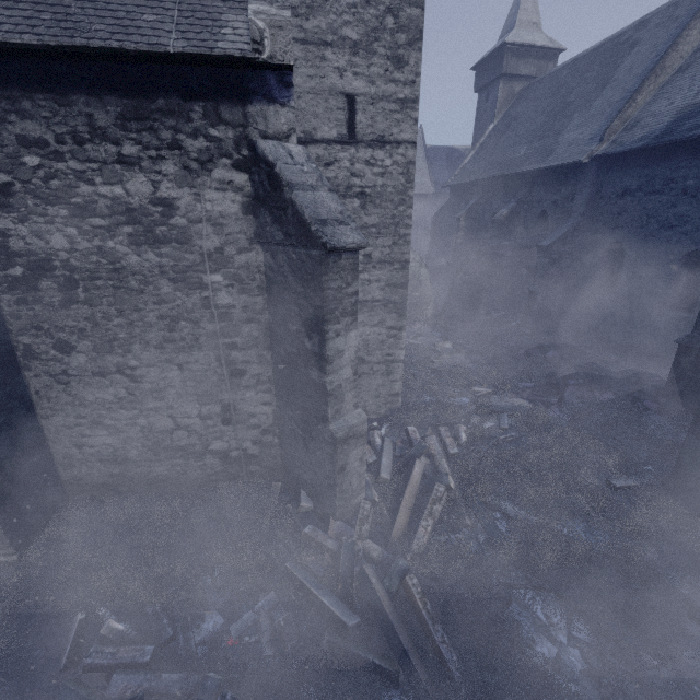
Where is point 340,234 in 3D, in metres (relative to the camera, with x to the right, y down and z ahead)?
(-0.11, -1.40, 4.25)

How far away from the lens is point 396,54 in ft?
21.8

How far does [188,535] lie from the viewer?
6035mm

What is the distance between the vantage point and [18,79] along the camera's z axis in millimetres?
4184

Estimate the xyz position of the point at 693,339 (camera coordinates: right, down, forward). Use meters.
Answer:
(7.95, -0.24, 8.09)

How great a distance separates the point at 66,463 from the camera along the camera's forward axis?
601cm

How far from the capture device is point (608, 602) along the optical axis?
4.56 m

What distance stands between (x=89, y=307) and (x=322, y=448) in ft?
13.3

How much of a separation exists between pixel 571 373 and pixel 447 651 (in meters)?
9.08

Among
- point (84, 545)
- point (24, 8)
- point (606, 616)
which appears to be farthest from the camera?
point (84, 545)

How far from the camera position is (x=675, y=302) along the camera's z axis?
452 inches

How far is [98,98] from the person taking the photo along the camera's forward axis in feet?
14.3

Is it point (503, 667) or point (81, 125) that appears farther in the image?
point (81, 125)

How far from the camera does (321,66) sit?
6535mm

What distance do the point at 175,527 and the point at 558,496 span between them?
22.4 ft

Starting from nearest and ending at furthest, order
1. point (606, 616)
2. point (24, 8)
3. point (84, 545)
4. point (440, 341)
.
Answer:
point (24, 8) → point (606, 616) → point (84, 545) → point (440, 341)

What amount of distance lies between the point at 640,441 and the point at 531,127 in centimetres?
1858

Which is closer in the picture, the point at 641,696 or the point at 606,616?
the point at 641,696

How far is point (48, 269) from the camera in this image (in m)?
4.94

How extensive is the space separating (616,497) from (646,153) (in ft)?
39.2

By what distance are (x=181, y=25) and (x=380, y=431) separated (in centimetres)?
743

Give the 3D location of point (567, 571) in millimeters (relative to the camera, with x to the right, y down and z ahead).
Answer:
(3119, 3181, 5027)

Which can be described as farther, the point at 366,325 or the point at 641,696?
the point at 366,325
